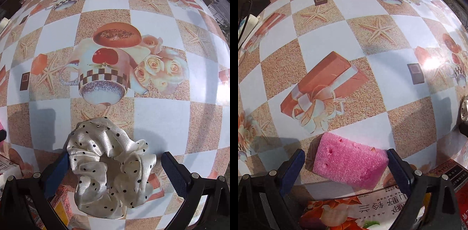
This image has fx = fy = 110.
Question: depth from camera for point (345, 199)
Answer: 4.6 in

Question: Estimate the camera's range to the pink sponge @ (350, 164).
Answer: 3.8 in

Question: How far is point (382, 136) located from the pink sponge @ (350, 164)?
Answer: 1.8 in

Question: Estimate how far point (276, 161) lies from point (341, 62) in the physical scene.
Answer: 6.1 in

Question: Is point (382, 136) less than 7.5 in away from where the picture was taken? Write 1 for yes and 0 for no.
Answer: 1

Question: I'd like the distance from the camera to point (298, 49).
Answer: 4.0 in

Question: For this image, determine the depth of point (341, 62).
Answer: 4.1 in

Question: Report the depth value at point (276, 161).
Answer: 4.6 in

